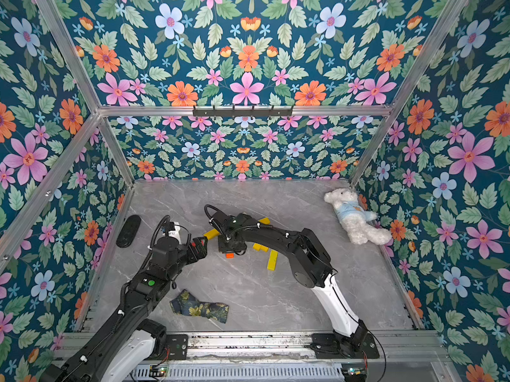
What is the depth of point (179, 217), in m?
1.088
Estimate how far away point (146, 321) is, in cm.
67.8
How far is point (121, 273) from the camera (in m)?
0.916
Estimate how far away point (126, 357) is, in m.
0.547
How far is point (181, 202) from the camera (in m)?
1.145
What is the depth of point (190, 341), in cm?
76.7
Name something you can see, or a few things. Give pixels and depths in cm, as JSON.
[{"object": "dark floral cloth", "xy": [185, 303], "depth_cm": 80.7}, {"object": "white teddy bear blue shirt", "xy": [354, 219], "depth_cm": 96.4}, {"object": "black oval pad", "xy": [131, 224], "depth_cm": 101.9}]
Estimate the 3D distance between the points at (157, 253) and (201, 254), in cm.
16.6
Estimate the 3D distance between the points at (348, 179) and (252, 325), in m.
0.911
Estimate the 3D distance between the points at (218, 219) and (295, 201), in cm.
50.3
